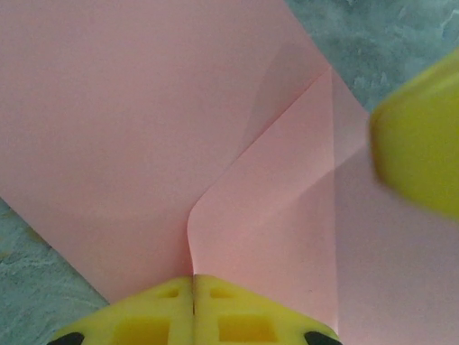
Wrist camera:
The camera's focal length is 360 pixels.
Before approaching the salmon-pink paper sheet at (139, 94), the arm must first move 1 centimeter to the left and 5 centimeters up.
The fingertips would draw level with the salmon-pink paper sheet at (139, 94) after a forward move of 2 centimeters.
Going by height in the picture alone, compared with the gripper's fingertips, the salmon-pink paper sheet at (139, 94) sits higher.
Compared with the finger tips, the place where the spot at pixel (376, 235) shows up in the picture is higher.
